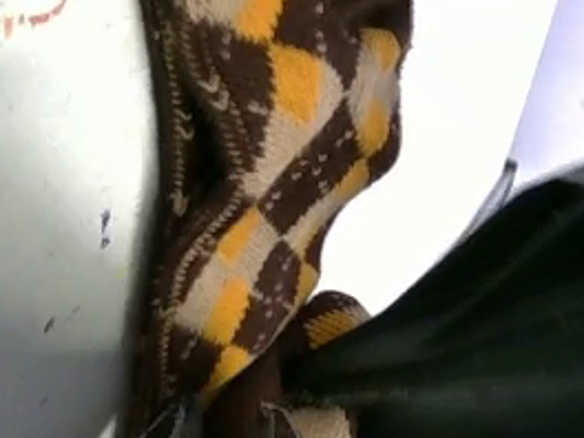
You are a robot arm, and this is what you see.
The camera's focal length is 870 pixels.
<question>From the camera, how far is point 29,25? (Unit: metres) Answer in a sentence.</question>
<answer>Looking through the camera, point 29,25 is about 0.096 m away.</answer>
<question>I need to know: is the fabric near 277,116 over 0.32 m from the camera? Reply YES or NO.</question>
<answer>NO.</answer>
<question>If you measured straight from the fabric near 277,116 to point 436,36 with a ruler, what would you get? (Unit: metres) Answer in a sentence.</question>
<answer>The estimated distance from point 436,36 to the fabric near 277,116 is 0.149 m.</answer>
